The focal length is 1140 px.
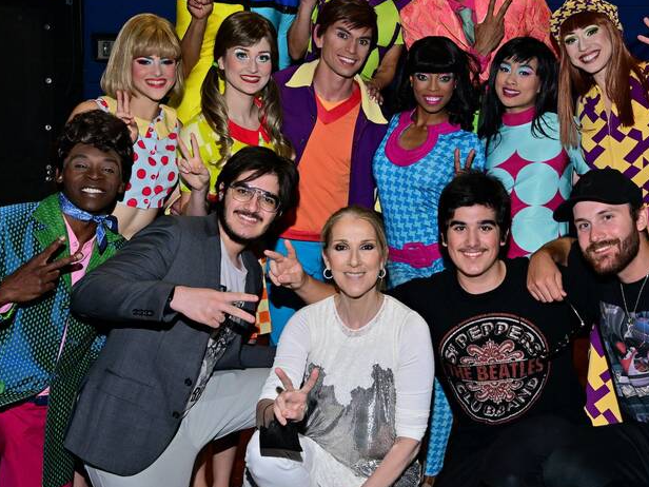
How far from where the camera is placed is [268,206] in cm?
320

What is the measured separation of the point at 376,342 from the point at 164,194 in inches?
42.6

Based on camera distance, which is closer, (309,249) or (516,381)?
(516,381)

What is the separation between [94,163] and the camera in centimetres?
317

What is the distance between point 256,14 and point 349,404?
58.3 inches

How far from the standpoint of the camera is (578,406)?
10.8 feet

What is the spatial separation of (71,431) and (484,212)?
127 centimetres

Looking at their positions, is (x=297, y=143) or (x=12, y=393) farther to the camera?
(x=297, y=143)

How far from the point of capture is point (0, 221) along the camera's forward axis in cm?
309

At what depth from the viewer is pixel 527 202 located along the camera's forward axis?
3561 mm

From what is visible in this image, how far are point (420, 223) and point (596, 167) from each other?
59 cm

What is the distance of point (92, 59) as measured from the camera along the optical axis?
7.06 m

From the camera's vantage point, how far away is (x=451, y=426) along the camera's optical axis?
351cm

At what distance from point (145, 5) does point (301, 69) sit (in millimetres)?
3270

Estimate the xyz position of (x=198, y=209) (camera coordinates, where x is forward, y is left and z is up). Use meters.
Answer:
(3.60, 0.39, 0.11)

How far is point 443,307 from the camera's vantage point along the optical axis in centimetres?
325

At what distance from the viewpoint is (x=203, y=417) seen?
330cm

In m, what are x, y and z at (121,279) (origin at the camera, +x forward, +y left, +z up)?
(3.00, 0.52, -0.09)

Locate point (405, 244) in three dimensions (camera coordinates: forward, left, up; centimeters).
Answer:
(367, -26, 0)

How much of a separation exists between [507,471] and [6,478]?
135 centimetres
